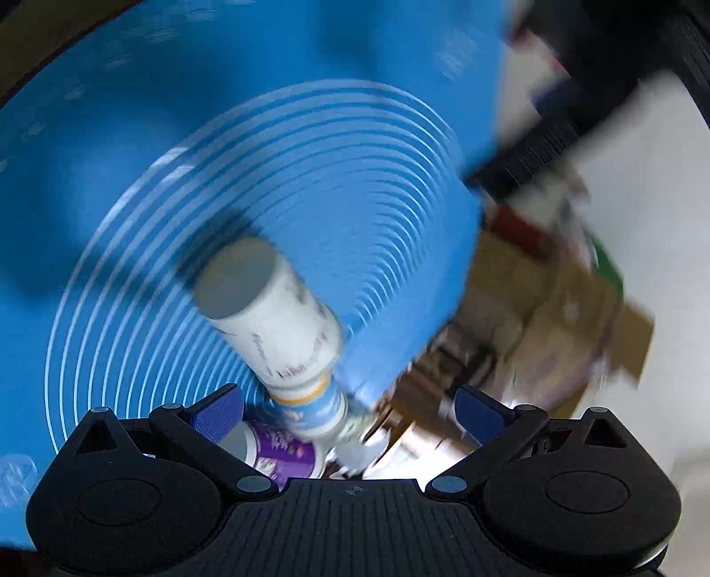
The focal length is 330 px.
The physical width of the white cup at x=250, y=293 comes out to 1.9 in.
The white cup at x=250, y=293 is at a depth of 5.8 in.
